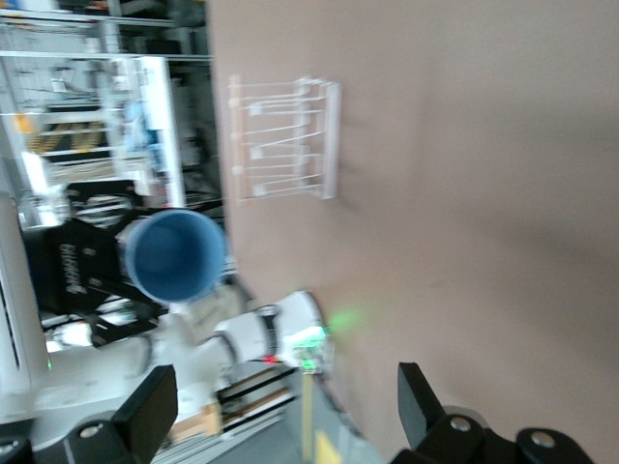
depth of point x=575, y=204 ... 390 millimeters
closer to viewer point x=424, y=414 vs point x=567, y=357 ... point x=424, y=414
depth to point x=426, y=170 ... 566 millimeters
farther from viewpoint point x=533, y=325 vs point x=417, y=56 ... point x=417, y=56
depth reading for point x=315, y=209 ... 893 millimeters
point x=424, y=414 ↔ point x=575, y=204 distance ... 379 millimeters
